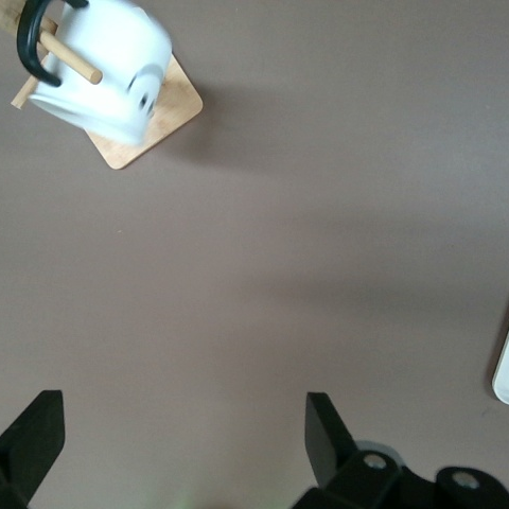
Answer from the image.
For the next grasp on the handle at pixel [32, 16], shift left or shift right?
left
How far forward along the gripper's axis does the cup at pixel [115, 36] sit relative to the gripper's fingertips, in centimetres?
roughly 14.8 centimetres
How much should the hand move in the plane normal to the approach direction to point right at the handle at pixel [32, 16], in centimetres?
10.4 centimetres left, then 20.8 centimetres up
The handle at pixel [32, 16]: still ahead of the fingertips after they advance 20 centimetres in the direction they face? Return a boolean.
false
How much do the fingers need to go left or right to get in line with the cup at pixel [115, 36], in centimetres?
5.9 centimetres left
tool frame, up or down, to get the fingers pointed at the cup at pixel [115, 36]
up
